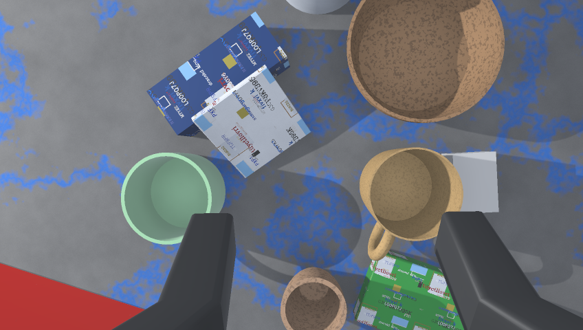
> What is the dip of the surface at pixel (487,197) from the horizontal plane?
approximately 0 degrees
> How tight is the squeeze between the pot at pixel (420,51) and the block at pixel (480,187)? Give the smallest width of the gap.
approximately 3.3 cm
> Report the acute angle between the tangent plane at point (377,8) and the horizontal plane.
approximately 66 degrees
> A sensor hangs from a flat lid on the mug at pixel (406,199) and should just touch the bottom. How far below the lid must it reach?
approximately 9.0 cm
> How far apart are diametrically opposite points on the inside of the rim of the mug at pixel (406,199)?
approximately 7.2 cm
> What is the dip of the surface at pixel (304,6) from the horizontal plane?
approximately 90 degrees
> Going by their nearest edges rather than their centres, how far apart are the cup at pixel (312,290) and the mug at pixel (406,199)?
approximately 3.7 cm
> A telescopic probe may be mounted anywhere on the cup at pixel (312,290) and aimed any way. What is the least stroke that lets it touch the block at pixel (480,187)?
approximately 12.4 cm
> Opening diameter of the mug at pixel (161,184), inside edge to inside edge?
approximately 7.4 cm
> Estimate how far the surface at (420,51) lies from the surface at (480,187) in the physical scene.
approximately 14.2 cm
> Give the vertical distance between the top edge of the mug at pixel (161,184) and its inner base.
approximately 6.3 cm
